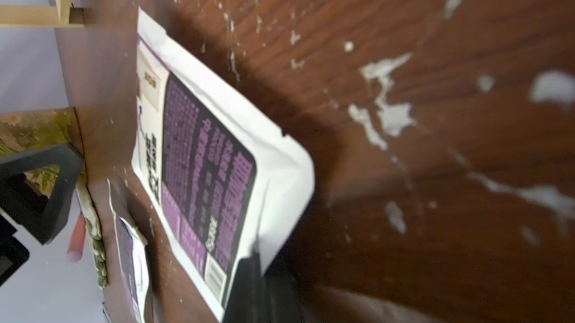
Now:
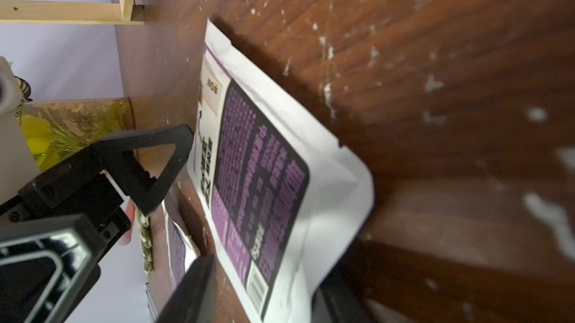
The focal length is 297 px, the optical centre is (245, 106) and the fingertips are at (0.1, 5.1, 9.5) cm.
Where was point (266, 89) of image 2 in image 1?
[203, 79]
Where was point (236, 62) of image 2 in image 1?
[173, 54]
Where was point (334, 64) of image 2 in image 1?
[235, 35]
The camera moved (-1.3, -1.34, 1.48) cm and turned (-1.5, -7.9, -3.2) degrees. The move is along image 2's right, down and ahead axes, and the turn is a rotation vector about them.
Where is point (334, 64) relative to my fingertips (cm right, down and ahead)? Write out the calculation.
In image 1: (235, 35)
Lens distortion: small
Without the rotation = (235, 35) rotated by (1.5, 7.9, 3.2) degrees = (280, 27)
Parallax in x = 280 - 334 = -54 px
Pixels from centre = 280 - 245 = 35 px
Depth = (focal length * move right - pixels from centre * move ahead) / parallax = (297 * (-1.3) - 35 * 1.48) / (-54) = (-386.1 - 51.8) / (-54) = -437.9 / (-54) = 8.1 cm
Right of the camera = (x - centre x) * depth / focal length = (334 - 245) * 8.1 / 297 = 2.4 cm
Down from the camera = (y - centre y) * depth / focal length = (64 - 106) * 8.1 / 297 = -1.1 cm
Offset = (right, down, depth) - fingertips = (2.4, -1.1, 8.1) - (0.1, 5.1, 9.5) = (2.3, -6.2, -1.4) cm
Between the fingers? no
